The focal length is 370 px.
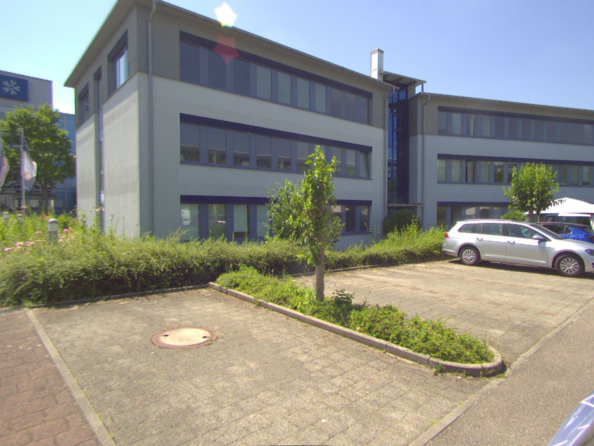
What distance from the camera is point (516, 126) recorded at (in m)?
27.3

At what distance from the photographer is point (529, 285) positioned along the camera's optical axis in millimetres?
8254

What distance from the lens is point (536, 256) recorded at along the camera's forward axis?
1055 cm

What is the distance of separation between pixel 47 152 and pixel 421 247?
3600 cm

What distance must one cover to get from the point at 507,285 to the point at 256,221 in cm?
1145

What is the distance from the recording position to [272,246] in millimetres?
8441

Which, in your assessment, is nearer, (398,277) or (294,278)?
(294,278)

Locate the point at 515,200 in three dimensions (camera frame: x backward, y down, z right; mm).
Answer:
(-13461, -798, 8008)

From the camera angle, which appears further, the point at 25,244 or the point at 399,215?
the point at 399,215

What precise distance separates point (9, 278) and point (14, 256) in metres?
0.46

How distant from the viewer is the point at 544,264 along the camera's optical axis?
10464mm

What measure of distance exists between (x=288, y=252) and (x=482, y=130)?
76.5 feet

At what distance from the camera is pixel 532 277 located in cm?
958

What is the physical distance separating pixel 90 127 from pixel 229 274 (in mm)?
17960

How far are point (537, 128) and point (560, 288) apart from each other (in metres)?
24.7

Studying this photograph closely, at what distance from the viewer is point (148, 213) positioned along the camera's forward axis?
46.5ft

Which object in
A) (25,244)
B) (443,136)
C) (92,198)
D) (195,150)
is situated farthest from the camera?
(443,136)

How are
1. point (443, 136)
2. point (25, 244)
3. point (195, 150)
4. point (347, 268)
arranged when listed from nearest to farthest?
point (25, 244)
point (347, 268)
point (195, 150)
point (443, 136)

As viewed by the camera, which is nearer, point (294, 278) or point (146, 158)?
point (294, 278)

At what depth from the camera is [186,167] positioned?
49.5ft

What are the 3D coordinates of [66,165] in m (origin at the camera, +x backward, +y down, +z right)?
(-35.18, -5.27, -22.01)

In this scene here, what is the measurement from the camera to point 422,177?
25.0 meters

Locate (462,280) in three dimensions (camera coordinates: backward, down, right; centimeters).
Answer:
(-881, 132, 395)
